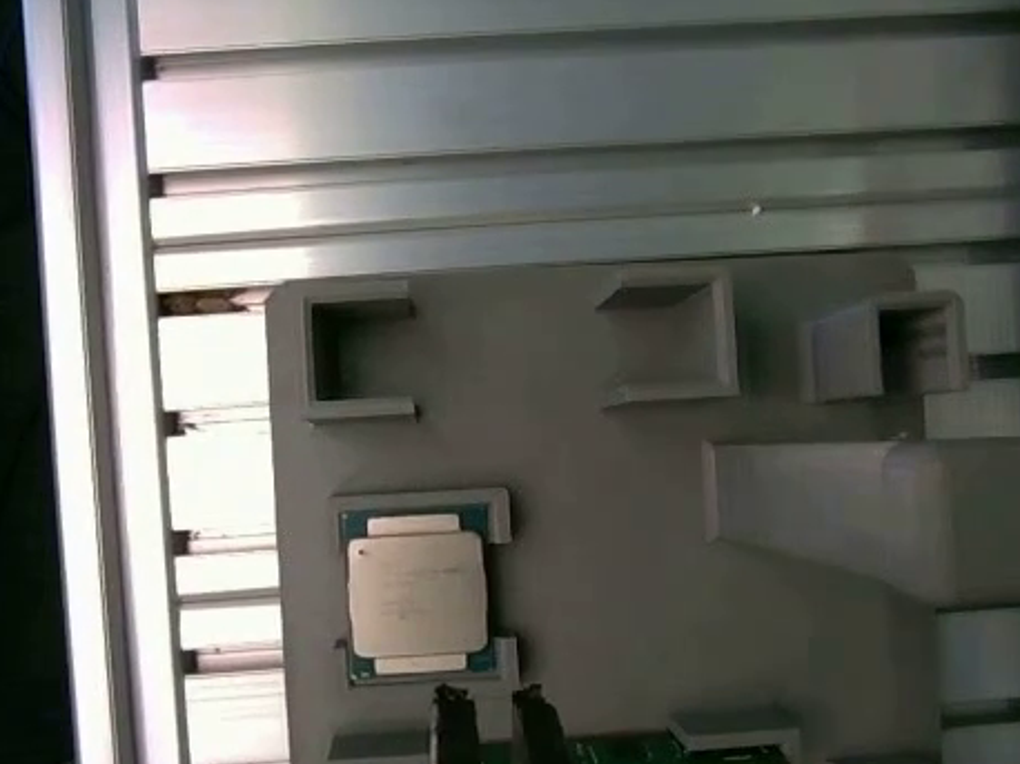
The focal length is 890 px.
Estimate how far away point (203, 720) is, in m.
0.292
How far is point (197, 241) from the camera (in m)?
0.295
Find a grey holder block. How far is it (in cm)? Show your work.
Position in the image: (900, 344)
Edge pixels: (801, 351), (965, 340)
Size in pixels = √((965 − 801)² + (351 − 340)²) = 164 px
Actual size ≈ 4.8 cm
Distance from the camera = focal length × actual size / size in pixels = 890 × 4.8 / 164 = 26.0 cm
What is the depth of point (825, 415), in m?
0.293
